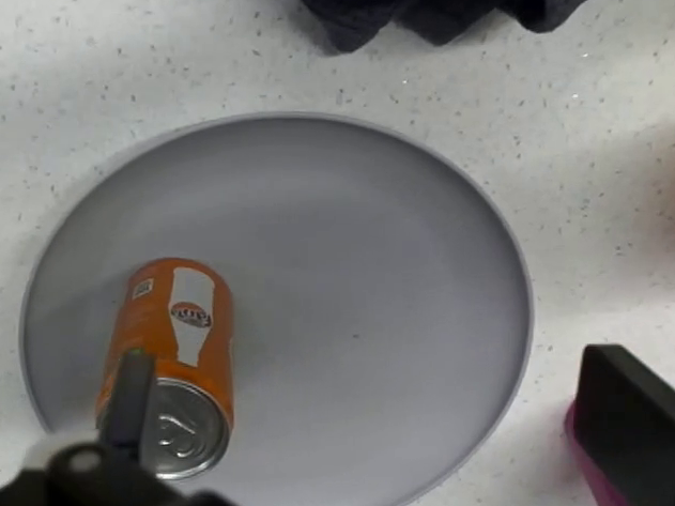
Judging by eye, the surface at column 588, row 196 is 40.8 cm from the camera.
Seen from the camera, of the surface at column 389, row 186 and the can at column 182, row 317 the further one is the surface at column 389, row 186.
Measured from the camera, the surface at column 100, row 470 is 10.5 cm away.
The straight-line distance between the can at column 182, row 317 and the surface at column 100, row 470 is 22.8 cm.
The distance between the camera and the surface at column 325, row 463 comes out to 45.9 cm.
